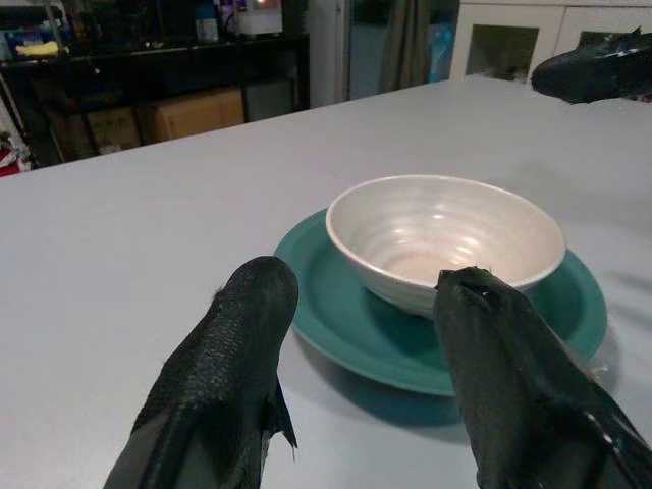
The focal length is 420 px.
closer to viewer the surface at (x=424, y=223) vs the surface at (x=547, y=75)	the surface at (x=547, y=75)
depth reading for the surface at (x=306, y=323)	231 millimeters
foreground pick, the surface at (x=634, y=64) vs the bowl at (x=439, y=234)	the surface at (x=634, y=64)
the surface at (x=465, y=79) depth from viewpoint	964 millimeters
